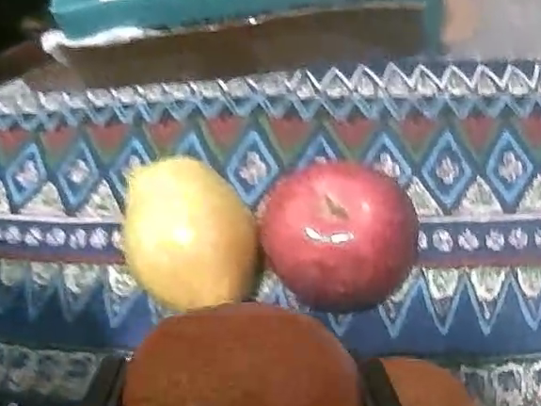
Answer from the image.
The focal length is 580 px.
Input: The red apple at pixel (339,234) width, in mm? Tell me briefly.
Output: I'd estimate 71 millimeters.
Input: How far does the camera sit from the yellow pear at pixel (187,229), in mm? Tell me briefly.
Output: Looks like 258 millimeters.
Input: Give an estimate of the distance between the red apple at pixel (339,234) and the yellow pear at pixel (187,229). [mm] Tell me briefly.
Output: roughly 67 millimeters
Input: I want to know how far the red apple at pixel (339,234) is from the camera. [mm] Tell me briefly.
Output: The camera is 245 millimeters from the red apple at pixel (339,234).
